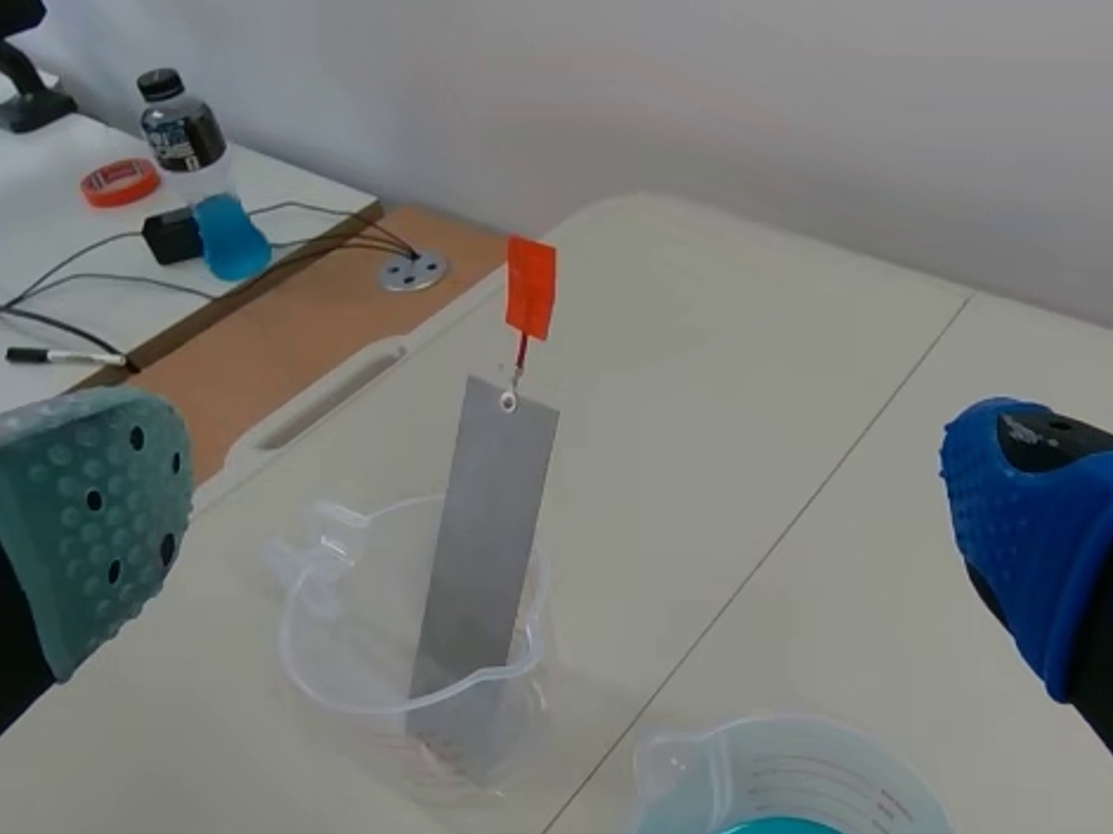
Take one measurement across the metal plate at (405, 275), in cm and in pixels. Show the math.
Real span ≈ 8.1 cm
Edge pixels: (378, 278), (450, 265)
Span in pixels = √((450 - 378)² + (278 - 265)²) = 73 px
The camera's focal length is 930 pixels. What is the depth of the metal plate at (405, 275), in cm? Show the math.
Distance = focal length · real span / span in pixels = 930 · 8.1 / 73 = 103.2 cm
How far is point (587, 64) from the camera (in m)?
0.840
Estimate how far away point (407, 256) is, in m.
1.050
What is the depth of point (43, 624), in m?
0.087
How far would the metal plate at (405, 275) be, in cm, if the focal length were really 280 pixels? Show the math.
Distance = focal length · real span / span in pixels = 280 · 8.1 / 73 = 31.1 cm
